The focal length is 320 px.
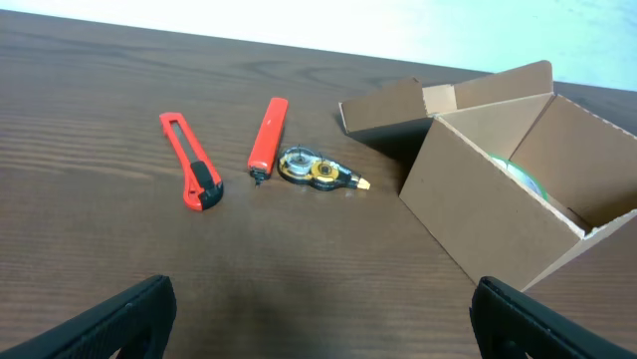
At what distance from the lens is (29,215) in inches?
9.97

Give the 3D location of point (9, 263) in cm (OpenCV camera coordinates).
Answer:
(-21.9, 5.8, 22.5)

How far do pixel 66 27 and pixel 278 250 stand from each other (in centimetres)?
51.2

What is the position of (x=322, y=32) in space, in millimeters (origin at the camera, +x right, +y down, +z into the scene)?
(3, -262, 571)

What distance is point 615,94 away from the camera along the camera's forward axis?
672 millimetres

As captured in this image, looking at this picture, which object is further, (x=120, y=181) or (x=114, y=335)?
(x=120, y=181)

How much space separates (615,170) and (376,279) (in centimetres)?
25.9

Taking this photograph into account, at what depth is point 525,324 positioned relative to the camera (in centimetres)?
7.1

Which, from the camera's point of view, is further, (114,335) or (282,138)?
(282,138)

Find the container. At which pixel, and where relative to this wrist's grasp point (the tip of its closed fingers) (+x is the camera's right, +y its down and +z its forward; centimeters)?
(493, 204), offset (12.8, -1.6, 14.3)

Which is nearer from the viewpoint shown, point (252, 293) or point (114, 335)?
point (114, 335)

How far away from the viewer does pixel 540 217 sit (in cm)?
23.4

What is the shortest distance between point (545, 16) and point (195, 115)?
0.63m

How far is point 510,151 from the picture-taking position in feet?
1.31

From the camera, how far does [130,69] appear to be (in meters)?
0.44

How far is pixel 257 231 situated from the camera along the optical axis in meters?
0.28

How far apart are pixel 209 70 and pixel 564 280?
49.2 centimetres

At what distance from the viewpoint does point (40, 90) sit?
0.37 m
